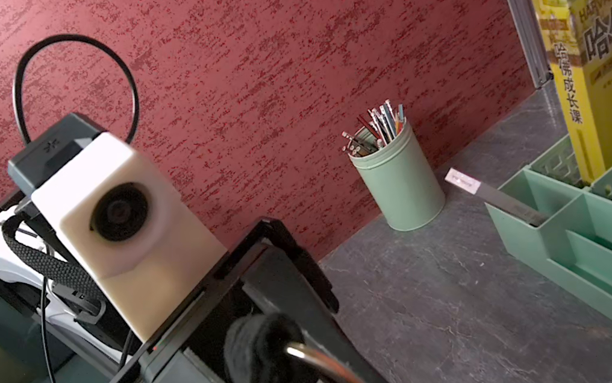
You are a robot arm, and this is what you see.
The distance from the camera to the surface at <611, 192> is 0.46 m.
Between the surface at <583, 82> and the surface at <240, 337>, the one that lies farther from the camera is the surface at <583, 82>.
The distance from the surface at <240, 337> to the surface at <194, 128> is 0.65 m.
